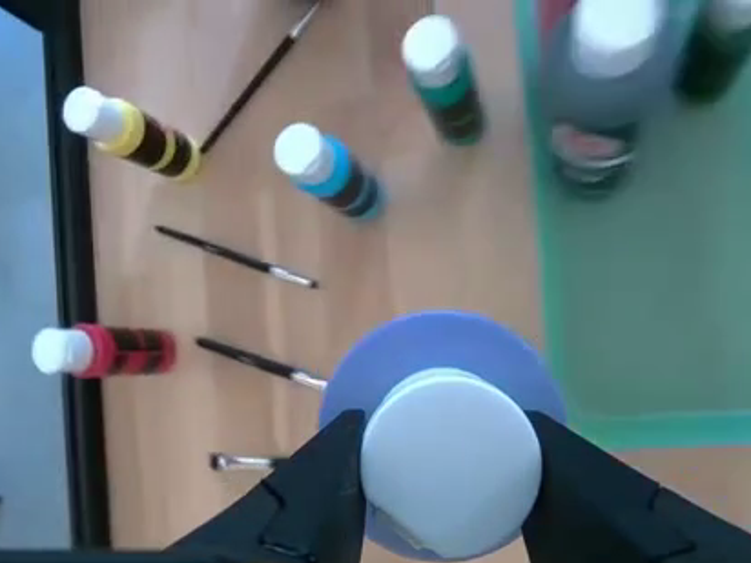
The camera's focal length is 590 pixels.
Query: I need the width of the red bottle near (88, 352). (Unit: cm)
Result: 3.1 centimeters
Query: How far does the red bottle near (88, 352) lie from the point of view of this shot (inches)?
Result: 14.2 inches
